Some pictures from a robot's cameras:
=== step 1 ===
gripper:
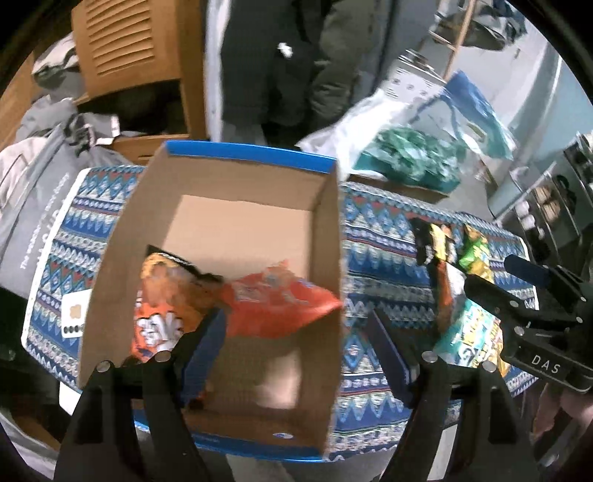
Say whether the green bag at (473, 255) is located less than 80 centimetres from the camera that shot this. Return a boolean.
true

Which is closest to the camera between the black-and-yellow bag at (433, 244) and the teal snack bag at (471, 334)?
teal snack bag

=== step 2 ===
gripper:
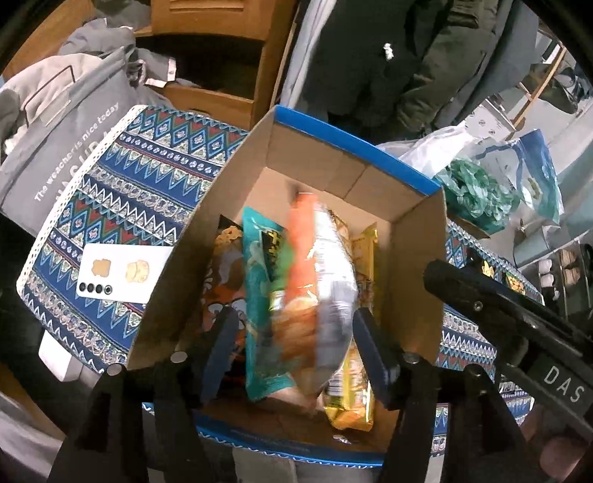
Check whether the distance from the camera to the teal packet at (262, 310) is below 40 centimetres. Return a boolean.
true

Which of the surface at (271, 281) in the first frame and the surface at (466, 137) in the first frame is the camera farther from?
surface at (466, 137) in the first frame

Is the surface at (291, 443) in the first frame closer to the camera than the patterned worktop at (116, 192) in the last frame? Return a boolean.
true

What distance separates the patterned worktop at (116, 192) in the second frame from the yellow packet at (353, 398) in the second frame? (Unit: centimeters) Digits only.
39.0

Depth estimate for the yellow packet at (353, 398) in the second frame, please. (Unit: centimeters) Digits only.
16.7

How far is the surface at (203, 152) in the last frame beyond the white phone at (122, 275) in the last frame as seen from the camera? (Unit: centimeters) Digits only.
8.9

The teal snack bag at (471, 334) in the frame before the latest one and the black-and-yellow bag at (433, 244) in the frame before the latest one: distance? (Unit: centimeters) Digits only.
15.9

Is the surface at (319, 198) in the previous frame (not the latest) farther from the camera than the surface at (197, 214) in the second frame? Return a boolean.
true

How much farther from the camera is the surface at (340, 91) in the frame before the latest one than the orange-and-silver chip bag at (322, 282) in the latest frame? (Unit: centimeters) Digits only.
22.8

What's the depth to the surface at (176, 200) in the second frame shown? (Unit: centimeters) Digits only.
28.9

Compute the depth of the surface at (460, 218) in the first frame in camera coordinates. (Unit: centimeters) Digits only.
38.7

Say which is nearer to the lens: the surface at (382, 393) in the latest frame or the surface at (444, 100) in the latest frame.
surface at (382, 393) in the latest frame

